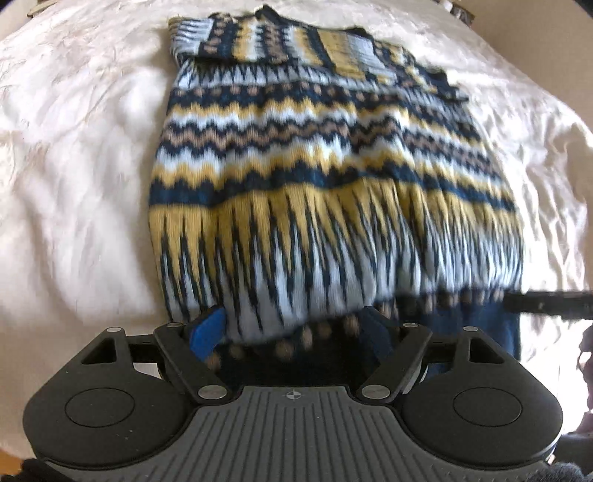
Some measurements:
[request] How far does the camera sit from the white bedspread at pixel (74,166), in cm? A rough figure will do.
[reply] 15 centimetres
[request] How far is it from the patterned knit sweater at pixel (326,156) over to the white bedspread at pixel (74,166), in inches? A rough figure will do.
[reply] 8 inches
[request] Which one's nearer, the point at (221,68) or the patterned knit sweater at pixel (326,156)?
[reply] the patterned knit sweater at pixel (326,156)
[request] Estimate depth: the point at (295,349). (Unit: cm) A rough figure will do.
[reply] 15 centimetres
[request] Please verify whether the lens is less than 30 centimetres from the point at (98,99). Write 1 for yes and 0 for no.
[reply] 1
